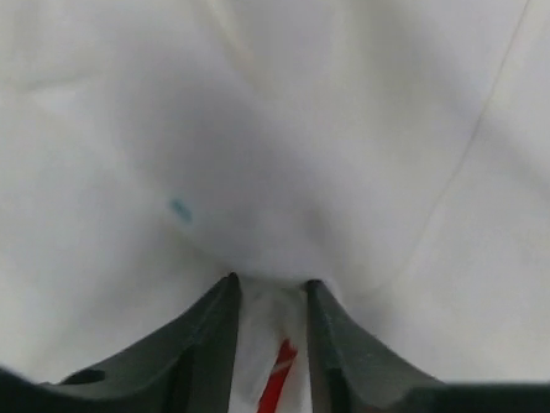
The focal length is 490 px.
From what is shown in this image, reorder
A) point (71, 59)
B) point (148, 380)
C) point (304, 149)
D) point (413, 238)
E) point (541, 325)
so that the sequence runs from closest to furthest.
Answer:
point (148, 380), point (71, 59), point (304, 149), point (413, 238), point (541, 325)

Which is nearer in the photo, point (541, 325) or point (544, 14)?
point (544, 14)

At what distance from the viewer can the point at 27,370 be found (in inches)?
5.93

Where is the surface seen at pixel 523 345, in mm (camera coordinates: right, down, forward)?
(110, 62, 207)

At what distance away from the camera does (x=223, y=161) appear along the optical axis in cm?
14.3

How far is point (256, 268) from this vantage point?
158mm

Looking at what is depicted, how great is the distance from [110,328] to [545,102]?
164 millimetres

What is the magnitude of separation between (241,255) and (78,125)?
6.1 centimetres

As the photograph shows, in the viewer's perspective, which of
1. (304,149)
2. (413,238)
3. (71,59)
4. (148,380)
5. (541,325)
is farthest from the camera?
(541,325)

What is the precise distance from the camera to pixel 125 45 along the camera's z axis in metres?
0.125

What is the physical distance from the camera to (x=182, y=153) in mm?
139

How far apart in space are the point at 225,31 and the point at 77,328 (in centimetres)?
9.9

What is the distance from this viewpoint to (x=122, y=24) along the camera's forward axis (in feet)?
0.405

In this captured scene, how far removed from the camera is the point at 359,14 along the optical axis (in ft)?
0.452

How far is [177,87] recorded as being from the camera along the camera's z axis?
0.132 meters

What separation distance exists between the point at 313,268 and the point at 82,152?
0.262 ft

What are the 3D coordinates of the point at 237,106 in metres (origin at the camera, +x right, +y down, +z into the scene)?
(-0.010, -0.028, 0.138)

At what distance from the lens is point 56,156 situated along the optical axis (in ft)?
0.429

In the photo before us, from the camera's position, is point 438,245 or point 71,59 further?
point 438,245

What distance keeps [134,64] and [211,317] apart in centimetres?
6.8

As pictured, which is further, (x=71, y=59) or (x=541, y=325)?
(x=541, y=325)

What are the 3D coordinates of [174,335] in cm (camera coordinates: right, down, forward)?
(-2.0, 2.6, 9.6)
